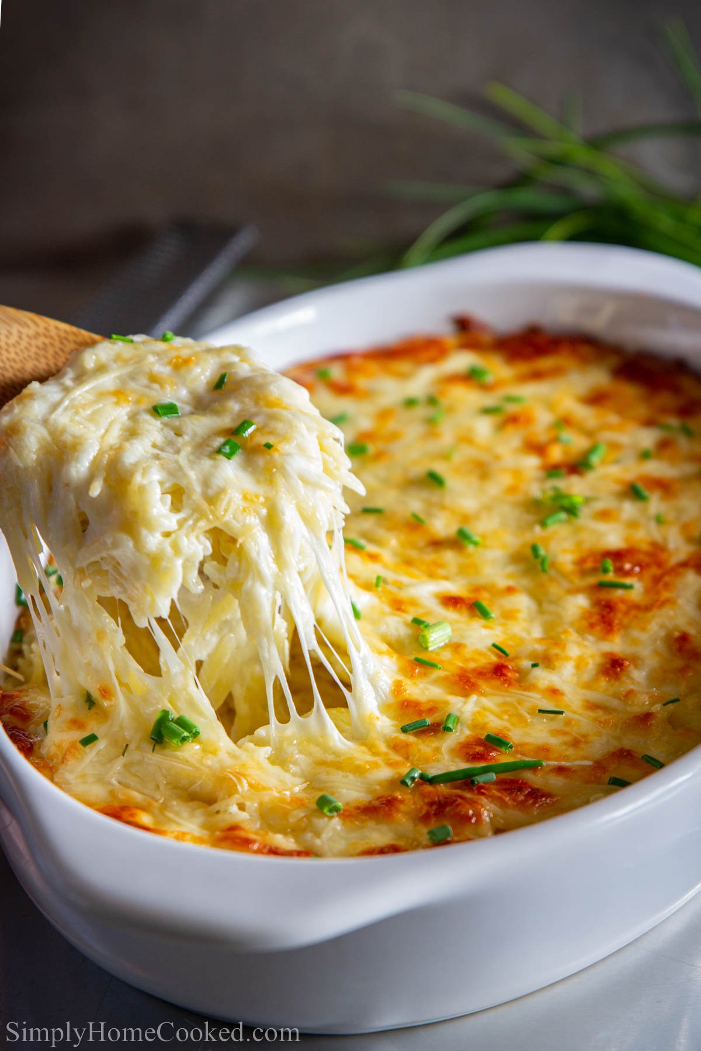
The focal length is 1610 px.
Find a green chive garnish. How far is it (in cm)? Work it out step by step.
Pixel: (485, 769)
Opposite edges: (431, 779), (542, 761)
Size in pixels = √((542 - 431)² + (779 - 761)²) = 112 px
Physical size ≈ 3.6 cm
Depth = focal length × physical size / size in pixels = 1610 × 3.6 / 112 = 51.8 cm
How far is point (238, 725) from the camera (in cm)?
55.7
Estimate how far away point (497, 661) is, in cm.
56.9
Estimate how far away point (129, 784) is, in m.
0.514
